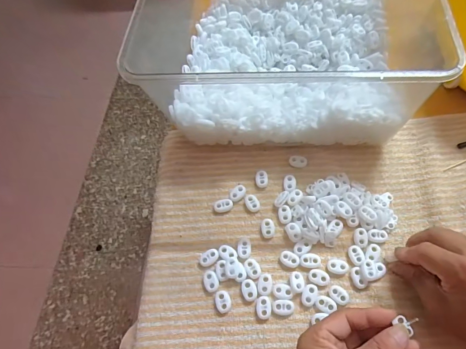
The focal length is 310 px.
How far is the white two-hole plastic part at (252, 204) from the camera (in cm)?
36.3
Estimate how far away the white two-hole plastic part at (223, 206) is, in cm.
36.3
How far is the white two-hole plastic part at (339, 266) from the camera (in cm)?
33.0
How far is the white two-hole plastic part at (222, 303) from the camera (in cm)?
31.8
